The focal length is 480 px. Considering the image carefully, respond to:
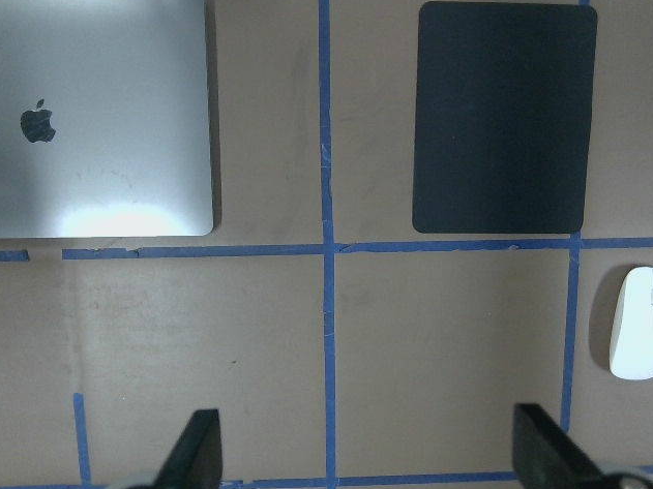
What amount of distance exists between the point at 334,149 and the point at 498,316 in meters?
0.23

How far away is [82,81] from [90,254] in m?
0.16

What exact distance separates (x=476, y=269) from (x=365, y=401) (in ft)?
0.56

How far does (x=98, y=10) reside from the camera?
41.4 centimetres

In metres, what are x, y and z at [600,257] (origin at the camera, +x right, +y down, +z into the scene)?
(0.264, 0.013, 0.462)

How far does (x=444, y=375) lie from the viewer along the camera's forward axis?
18.73 inches

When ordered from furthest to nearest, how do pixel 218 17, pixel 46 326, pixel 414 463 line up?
pixel 414 463 > pixel 46 326 > pixel 218 17

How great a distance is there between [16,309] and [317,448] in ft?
1.05

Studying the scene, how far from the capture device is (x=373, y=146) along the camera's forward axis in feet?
1.45

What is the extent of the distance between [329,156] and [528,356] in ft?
0.91

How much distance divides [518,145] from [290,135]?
0.690 feet

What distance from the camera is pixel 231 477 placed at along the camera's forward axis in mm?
485

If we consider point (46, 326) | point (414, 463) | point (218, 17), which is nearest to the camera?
point (218, 17)

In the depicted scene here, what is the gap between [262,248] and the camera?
453 millimetres

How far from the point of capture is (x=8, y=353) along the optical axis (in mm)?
460

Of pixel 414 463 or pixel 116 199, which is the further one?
pixel 414 463

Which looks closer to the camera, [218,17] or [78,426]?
[218,17]

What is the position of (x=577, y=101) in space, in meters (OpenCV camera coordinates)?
(0.230, -0.131, 0.439)

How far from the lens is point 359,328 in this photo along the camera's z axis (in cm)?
46.6

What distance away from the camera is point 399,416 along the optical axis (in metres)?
0.48

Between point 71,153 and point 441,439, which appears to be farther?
point 441,439

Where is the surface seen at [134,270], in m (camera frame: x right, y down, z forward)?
(-0.181, 0.024, 0.452)

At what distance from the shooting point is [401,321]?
46.6 centimetres
